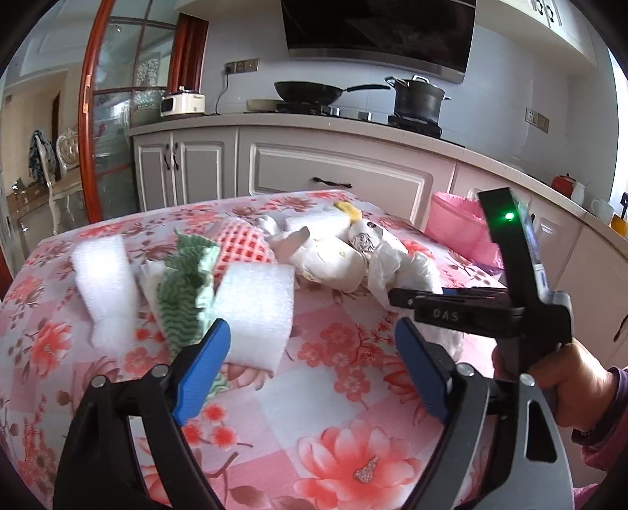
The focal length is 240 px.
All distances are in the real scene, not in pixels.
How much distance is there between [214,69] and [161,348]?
1.762 meters

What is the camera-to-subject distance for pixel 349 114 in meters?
1.107

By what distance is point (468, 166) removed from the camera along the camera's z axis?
1.875 feet

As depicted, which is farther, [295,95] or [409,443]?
[295,95]

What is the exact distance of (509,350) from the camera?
0.364 ft

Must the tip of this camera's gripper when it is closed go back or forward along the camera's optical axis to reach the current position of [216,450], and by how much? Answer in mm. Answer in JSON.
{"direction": "back", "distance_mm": 19}

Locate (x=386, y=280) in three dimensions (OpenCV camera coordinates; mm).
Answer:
(73, 22, 232)

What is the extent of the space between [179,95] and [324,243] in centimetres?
136.9

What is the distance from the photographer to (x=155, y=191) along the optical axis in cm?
104.9

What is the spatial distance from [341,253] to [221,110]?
1556mm

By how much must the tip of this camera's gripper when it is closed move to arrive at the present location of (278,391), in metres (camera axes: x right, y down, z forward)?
(-0.025, 0.065, 0.030)

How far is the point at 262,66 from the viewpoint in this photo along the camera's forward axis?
1.085 metres

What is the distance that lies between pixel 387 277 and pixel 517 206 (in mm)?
142

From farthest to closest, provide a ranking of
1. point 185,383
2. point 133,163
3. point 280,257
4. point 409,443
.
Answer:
point 133,163
point 280,257
point 409,443
point 185,383

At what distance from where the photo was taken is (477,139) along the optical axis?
921 mm

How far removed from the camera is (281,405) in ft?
0.494

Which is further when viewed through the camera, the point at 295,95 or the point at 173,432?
the point at 295,95

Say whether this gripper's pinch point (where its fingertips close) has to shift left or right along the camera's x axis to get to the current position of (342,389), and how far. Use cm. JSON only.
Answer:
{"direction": "right", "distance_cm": 2.4}

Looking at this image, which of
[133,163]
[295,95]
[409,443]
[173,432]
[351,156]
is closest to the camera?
[173,432]

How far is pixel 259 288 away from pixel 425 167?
26.10 inches

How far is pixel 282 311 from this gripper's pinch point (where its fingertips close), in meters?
0.032

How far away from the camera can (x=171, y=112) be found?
38.99 inches

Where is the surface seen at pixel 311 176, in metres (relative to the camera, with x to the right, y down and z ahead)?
(-0.003, -0.268, 0.767)

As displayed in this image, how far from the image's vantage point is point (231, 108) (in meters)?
1.270

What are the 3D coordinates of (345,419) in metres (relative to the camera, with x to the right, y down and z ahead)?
(0.023, 0.116, 0.145)

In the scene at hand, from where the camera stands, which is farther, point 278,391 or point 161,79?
point 161,79
